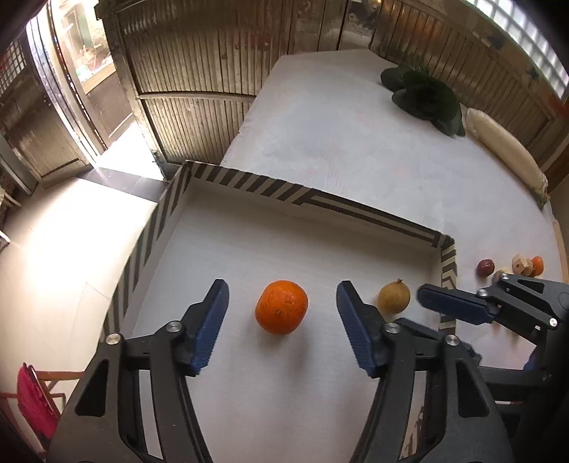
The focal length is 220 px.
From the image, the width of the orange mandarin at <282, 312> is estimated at 2.8 centimetres.
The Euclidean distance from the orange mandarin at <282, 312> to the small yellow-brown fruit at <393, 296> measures 7.6 centimetres.
